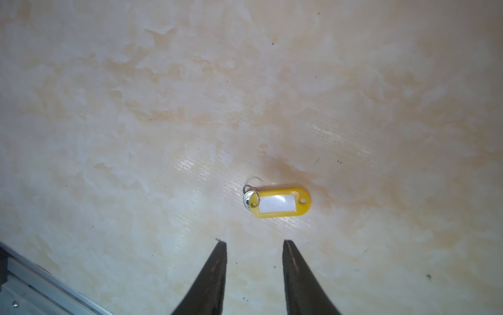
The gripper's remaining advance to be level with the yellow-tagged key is 1.9 inches.
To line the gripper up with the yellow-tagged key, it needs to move 0.8 inches to the right.
